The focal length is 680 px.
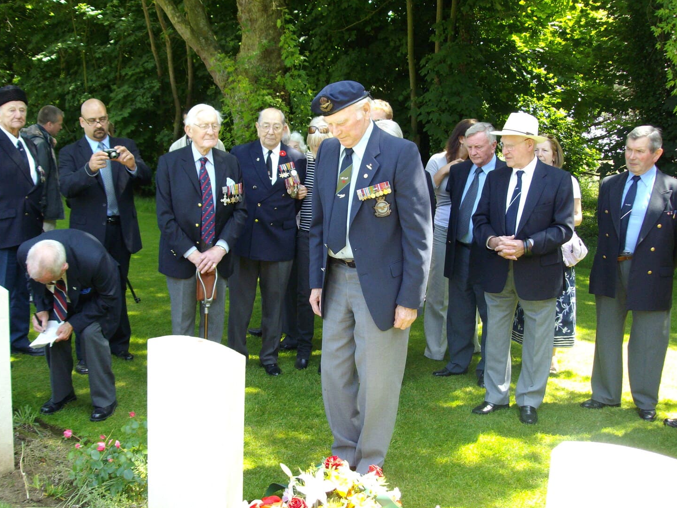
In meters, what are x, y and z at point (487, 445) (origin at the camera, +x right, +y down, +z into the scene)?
(1.05, 1.35, 4.83)

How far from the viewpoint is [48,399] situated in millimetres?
5401

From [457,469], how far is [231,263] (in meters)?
2.55

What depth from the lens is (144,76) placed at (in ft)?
62.0

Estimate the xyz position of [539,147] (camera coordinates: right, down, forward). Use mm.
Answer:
(1777, -943, 6082)

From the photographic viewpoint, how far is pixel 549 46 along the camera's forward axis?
15996 millimetres

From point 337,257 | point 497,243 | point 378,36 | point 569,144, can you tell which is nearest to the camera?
point 337,257

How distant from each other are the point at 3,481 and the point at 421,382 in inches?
136

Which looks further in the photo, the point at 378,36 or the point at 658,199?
the point at 378,36

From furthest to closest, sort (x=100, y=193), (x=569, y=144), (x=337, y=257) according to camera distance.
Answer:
(x=569, y=144), (x=100, y=193), (x=337, y=257)

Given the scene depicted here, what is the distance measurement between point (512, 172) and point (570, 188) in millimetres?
438

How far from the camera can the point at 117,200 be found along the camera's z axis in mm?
6266

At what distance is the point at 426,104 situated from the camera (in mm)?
12469

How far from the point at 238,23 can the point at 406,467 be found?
13.6 m

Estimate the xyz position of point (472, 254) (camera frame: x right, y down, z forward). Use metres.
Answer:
(1.14, 0.01, 5.80)

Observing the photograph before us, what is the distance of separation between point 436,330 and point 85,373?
330 centimetres

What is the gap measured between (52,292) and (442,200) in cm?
362

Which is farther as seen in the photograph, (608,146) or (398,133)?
(608,146)

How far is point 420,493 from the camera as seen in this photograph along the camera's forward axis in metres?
4.09

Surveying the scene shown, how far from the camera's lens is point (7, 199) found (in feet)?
20.9

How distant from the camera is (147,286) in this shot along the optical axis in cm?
943

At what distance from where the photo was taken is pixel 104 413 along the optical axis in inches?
198

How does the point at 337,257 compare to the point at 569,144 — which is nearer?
the point at 337,257
